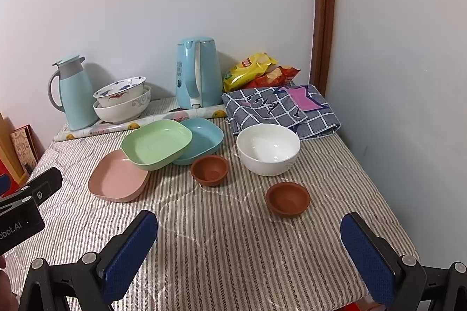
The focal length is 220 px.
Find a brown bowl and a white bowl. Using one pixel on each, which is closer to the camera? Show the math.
Brown bowl: at (286, 199), depth ≈ 36.5 cm
White bowl: at (267, 148), depth ≈ 45.3 cm
Comparison: 36.5 < 45.3
Closer to the camera: brown bowl
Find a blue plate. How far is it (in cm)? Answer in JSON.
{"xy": [207, 134], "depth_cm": 51.0}
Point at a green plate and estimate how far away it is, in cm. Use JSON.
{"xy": [154, 145], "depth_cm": 44.2}
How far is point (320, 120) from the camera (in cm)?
51.8
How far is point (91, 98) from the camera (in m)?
0.56
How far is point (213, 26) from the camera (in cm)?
61.3
